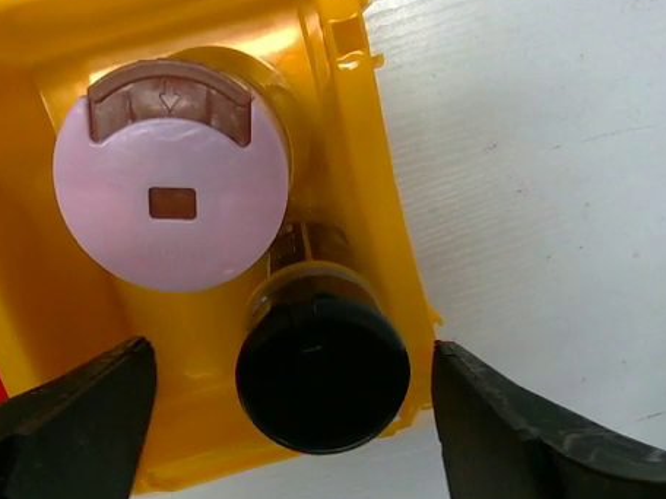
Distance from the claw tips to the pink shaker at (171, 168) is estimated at 5.9 centimetres.
